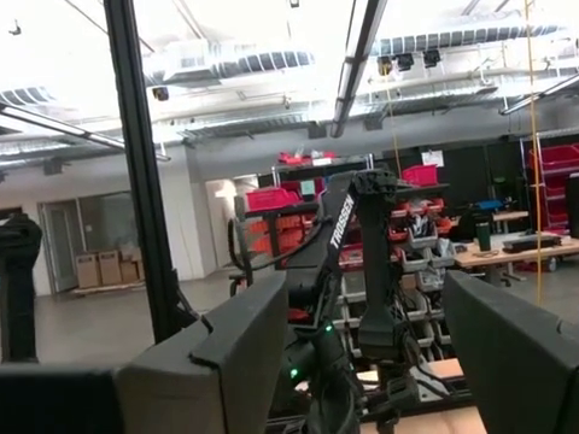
Operator: Where along the depth axis is the spot at pixel (316, 98), counting from the camera, in m?
Robot: 4.7 m.
Operator: What's the camera depth reading for the spot at pixel (479, 248), in m?
Robot: 2.4 m.
Operator: How far back from the lens is the spot at pixel (509, 239), in m?
Robot: 2.3 m.
Operator: What's the distance from my viewpoint to the spot at pixel (141, 241), in m?
Robot: 0.6 m.
Operator: Camera distance of the spot at pixel (88, 176), in m?
Robot: 5.5 m.
Operator: For this image, determine the depth of the spot at pixel (93, 248). I need it in m.
Robot: 5.5 m.
Operator: I'd like the distance from the camera to the spot at pixel (440, 111). I need it in m.
Robot: 4.9 m.
